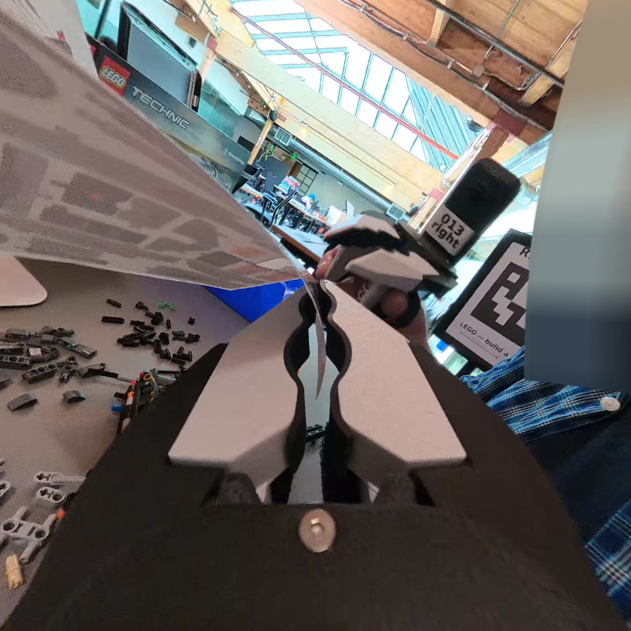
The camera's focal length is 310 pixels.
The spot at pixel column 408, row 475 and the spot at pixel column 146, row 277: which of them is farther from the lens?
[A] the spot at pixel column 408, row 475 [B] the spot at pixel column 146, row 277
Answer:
B
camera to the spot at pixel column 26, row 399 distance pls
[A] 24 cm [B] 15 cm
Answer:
A
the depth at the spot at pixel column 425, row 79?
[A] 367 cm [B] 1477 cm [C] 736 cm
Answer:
A
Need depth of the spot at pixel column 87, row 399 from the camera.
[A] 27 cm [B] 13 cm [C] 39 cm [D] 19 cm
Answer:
A
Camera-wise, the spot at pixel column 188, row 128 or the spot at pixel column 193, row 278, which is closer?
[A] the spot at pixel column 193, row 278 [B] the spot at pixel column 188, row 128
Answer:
A
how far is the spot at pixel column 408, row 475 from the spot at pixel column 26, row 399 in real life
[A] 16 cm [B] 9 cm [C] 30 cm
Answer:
C
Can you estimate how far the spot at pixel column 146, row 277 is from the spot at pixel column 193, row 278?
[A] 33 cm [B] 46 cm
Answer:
B
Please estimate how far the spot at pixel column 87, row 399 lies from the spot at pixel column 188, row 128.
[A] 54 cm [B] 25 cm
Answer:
A
